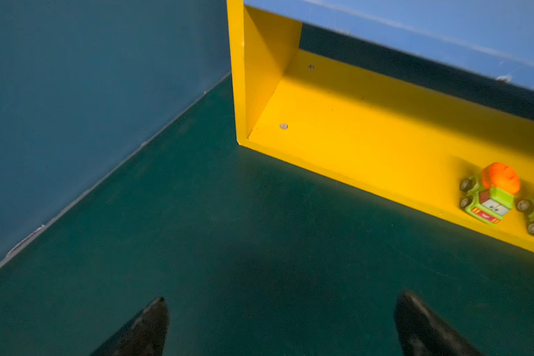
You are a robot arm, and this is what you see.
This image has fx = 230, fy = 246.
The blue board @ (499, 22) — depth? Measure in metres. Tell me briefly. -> Approximately 0.141 m.
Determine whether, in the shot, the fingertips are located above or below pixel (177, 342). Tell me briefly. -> In the shot, the fingertips are above pixel (177, 342).
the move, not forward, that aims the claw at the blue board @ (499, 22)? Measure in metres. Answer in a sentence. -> Move 0.136 m right and 0.101 m up to align with the blue board @ (499, 22).
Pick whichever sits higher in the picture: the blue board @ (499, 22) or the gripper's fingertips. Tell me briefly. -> The blue board @ (499, 22) is higher in the picture.
